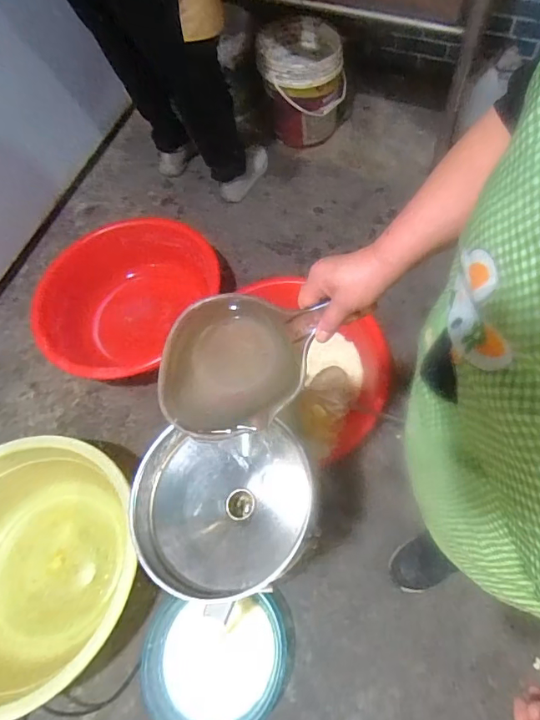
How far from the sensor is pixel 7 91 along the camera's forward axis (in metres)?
1.388

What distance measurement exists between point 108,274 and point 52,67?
26.60 inches

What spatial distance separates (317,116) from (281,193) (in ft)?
1.031

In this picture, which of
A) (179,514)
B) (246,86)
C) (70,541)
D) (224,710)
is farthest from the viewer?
(246,86)

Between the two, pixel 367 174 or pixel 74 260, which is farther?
pixel 367 174

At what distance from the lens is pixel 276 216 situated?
165.5 cm

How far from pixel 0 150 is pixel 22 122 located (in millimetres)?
115

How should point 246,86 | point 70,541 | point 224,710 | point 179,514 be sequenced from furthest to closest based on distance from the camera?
point 246,86, point 70,541, point 224,710, point 179,514

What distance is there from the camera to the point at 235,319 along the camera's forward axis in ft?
2.036

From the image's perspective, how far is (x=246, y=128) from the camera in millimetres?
1662

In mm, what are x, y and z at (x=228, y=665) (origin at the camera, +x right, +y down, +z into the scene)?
(-73, 619, 1144)

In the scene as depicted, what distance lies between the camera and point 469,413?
1.038 ft

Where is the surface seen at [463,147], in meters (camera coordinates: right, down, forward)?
(0.181, -0.199, 0.403)

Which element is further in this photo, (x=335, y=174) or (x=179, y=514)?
(x=335, y=174)

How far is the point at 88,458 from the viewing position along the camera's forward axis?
121.1cm

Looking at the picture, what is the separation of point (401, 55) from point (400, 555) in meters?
1.817

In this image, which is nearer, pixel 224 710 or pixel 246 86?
pixel 224 710

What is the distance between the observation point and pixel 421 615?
1.166m

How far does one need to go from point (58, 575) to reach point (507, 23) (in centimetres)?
229.0

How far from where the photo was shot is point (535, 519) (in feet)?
0.815

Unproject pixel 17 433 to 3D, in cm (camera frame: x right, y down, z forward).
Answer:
(-68.4, 17.6, 147.1)

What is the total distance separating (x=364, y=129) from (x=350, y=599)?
5.348ft

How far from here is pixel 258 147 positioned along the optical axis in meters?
1.756
